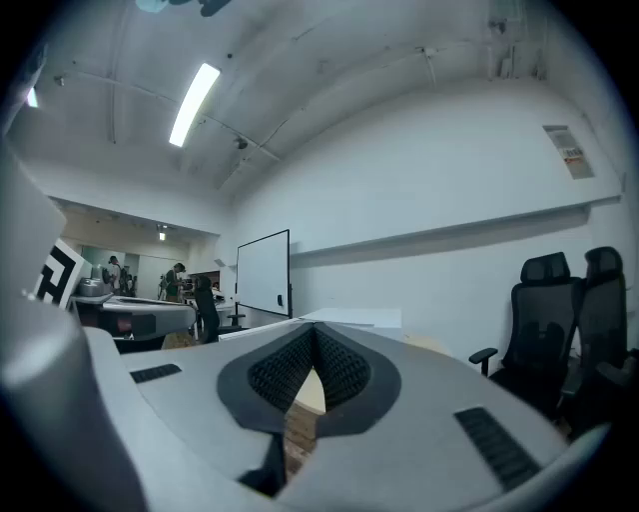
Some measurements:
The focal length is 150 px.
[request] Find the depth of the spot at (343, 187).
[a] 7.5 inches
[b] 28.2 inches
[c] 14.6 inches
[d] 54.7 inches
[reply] [d]
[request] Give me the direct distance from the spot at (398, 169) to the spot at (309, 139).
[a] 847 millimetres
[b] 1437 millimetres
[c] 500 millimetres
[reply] [b]
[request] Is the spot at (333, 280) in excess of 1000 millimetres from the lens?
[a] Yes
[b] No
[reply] [a]
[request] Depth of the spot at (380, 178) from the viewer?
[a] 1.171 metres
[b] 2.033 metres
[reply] [a]
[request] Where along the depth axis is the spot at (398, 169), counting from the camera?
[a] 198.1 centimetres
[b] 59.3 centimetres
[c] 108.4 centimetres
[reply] [c]
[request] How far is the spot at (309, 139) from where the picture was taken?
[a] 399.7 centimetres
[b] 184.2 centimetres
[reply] [b]
